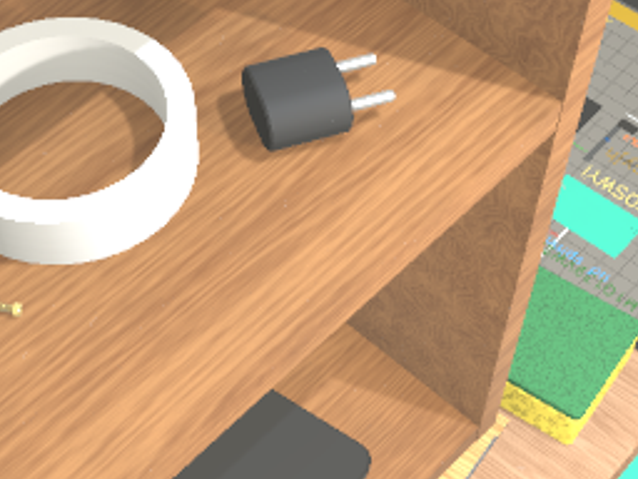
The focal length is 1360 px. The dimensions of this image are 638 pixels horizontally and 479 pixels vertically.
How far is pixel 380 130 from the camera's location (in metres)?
0.50

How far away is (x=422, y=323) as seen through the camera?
2.277 feet

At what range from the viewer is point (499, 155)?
1.633 feet

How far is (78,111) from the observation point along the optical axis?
506 mm

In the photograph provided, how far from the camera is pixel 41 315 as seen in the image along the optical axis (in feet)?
1.48
